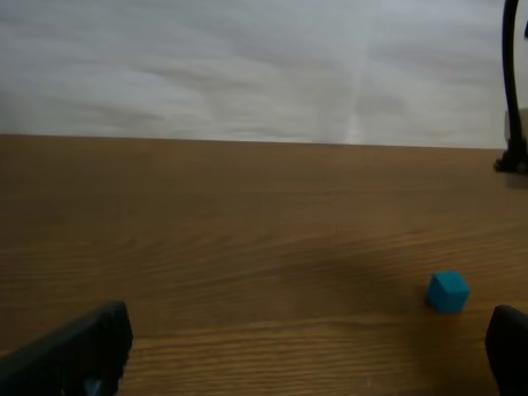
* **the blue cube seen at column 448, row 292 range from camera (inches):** 13
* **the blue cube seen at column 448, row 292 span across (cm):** 4
